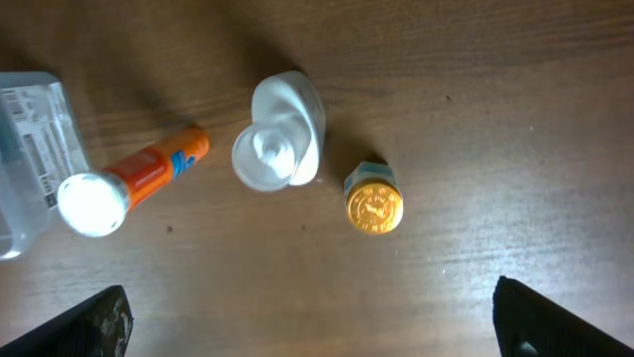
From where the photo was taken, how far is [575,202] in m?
0.30

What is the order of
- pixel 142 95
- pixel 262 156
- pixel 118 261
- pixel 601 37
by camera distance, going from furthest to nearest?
pixel 118 261 → pixel 142 95 → pixel 601 37 → pixel 262 156

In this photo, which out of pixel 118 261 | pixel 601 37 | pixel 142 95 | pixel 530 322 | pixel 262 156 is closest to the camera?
pixel 530 322

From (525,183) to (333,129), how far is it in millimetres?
157

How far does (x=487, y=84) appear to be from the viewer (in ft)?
0.90

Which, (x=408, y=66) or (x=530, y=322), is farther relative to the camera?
(x=408, y=66)

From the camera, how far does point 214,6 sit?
27.2 cm

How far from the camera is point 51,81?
28.4 centimetres

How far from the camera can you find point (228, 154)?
12.15 inches

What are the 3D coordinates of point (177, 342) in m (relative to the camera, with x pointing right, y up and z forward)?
(-0.148, -0.173, 0.381)

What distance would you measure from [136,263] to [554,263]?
37.8 centimetres

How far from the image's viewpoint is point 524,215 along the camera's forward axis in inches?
12.02

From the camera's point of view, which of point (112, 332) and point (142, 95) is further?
point (142, 95)

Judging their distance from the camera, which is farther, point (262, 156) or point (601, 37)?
point (601, 37)

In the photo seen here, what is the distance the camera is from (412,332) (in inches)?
13.82

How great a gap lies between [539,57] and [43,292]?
0.51m

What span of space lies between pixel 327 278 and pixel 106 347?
0.883 ft

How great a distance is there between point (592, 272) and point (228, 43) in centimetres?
35.1

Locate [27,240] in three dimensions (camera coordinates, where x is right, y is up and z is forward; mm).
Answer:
(-199, -43, 241)

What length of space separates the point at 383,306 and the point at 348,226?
8.7 cm

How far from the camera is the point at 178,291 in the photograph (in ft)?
1.18

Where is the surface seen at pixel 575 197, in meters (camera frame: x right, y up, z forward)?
(0.202, -0.015, 0.297)

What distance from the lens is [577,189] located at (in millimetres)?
295
